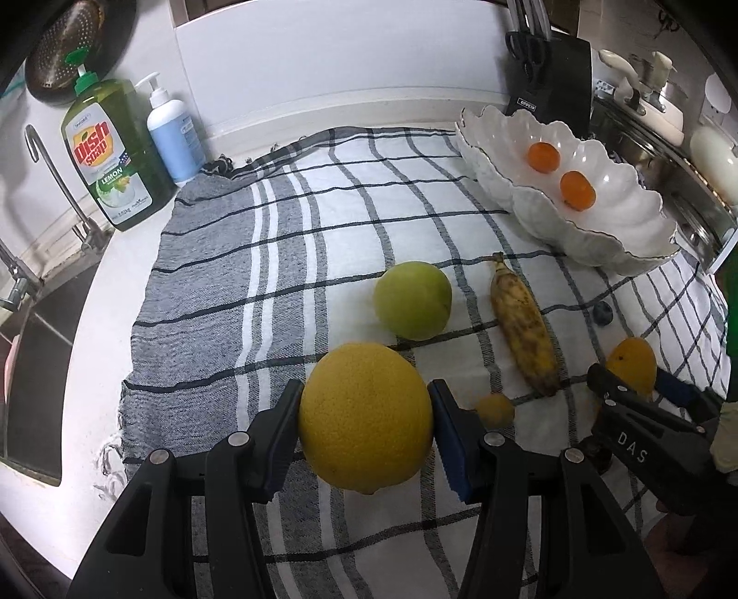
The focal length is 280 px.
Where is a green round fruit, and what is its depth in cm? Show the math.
Pixel: (413, 292)
Endpoints: (373, 300), (451, 300)
Size in pixels = 451 - 373 = 78 px
Real size ~ 4.6 cm
Distance = focal length * real size / size in pixels = 280 * 4.6 / 78 = 16.5 cm
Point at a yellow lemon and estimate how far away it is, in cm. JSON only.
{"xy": [365, 421], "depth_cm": 8.5}
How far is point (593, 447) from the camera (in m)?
0.119
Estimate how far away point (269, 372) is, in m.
0.175
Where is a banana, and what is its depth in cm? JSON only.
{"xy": [519, 314], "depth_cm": 16.4}
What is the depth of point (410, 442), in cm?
8.4
